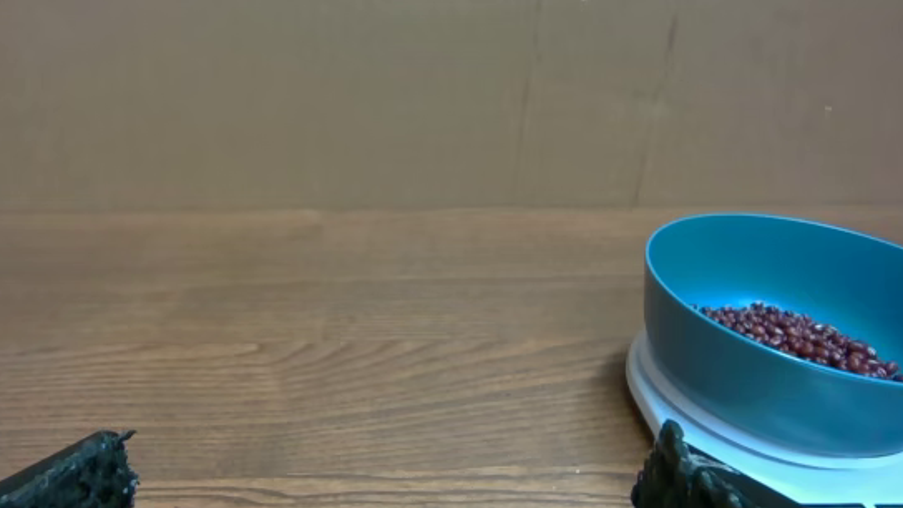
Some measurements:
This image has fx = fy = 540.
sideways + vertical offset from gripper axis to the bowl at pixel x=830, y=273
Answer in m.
right 0.274m; down 0.076m
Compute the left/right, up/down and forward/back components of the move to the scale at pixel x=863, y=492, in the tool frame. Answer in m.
right 0.232m; down 0.142m; forward 0.120m
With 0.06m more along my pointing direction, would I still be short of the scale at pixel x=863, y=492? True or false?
true
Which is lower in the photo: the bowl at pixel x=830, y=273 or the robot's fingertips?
the robot's fingertips
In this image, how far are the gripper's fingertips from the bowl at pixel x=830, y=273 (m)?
around 0.367m
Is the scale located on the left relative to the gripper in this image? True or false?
false
